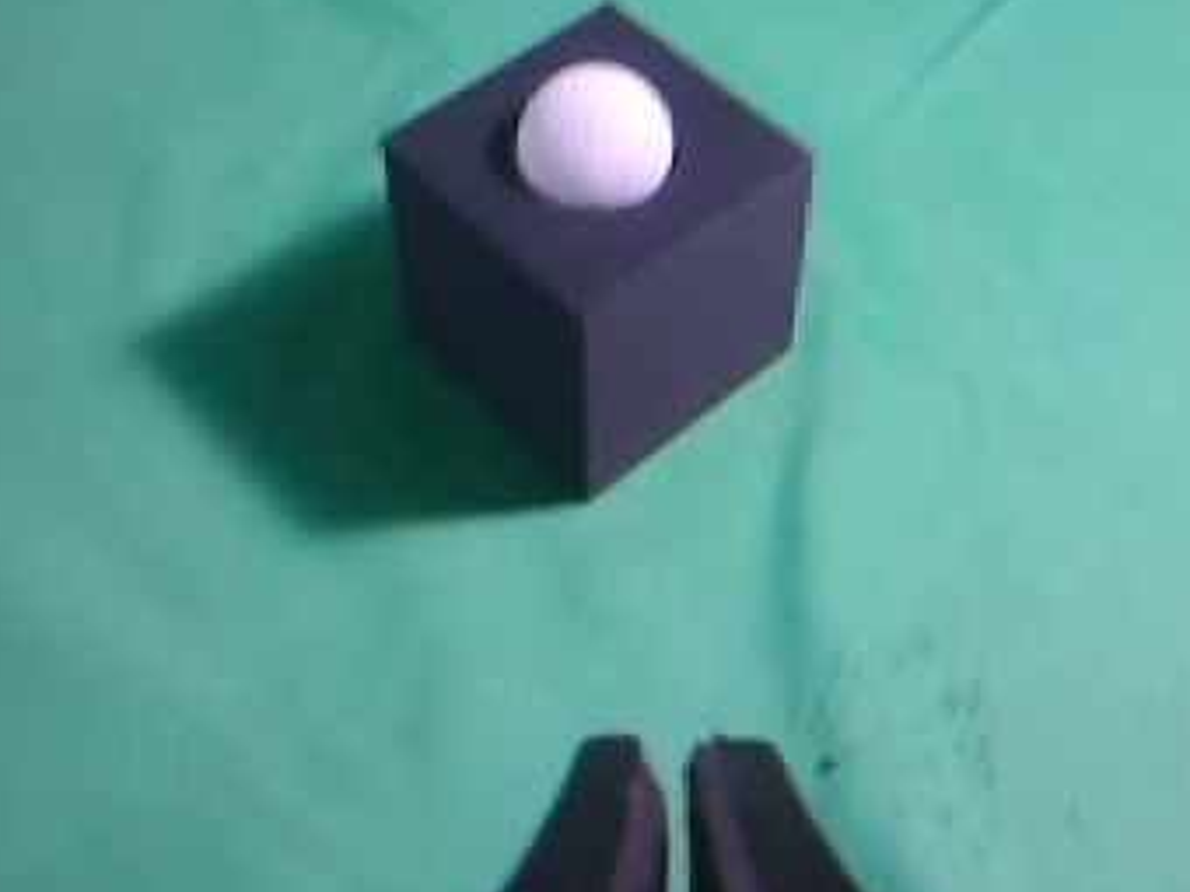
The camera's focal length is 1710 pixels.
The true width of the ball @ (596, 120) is 4 cm.
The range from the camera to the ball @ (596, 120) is 44 cm.
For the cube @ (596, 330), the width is 12 cm.
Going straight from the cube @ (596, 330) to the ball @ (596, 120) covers 6 cm.
